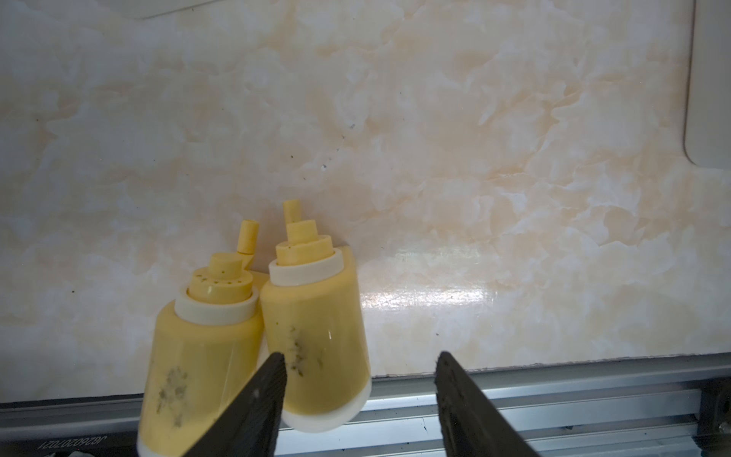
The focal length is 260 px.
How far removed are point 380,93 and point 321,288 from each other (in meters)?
0.133

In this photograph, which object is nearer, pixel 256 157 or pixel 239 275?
pixel 239 275

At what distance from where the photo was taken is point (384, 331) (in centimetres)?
19.6

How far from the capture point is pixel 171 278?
0.181 m

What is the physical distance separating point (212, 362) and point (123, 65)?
0.609 ft

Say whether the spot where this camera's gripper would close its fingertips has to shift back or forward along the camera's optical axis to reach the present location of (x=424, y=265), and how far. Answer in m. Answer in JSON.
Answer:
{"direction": "forward", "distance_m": 0.097}

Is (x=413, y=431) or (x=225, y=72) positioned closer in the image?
(x=225, y=72)

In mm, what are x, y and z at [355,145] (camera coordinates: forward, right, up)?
(180, -4, 51)

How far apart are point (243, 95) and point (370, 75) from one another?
0.087m

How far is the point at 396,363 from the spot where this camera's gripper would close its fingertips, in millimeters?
119

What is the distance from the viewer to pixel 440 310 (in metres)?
0.197

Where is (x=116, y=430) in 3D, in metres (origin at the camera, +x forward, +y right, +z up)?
(0.189, -0.181, -0.144)

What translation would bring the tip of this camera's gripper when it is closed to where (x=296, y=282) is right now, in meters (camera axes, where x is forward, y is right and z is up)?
(0.015, -0.028, 0.027)

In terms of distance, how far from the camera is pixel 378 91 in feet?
0.582

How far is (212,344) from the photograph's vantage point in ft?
0.345

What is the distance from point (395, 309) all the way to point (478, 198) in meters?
0.099

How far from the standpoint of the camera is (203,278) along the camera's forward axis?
0.113 meters

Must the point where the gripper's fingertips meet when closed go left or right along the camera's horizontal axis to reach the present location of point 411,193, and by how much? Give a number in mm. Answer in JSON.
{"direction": "right", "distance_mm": 36}

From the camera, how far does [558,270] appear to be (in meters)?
0.201

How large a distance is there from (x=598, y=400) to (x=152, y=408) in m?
0.316

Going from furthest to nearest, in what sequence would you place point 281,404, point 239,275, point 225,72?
point 225,72 > point 239,275 > point 281,404

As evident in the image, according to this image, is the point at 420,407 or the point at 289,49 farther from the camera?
the point at 420,407

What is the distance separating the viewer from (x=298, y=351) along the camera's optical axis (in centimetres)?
10.5

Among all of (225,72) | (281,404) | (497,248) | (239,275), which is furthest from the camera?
(497,248)

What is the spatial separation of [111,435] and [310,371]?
0.203 meters

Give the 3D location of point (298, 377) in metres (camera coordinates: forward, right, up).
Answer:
(0.106, -0.026, -0.060)

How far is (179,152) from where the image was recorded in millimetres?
173
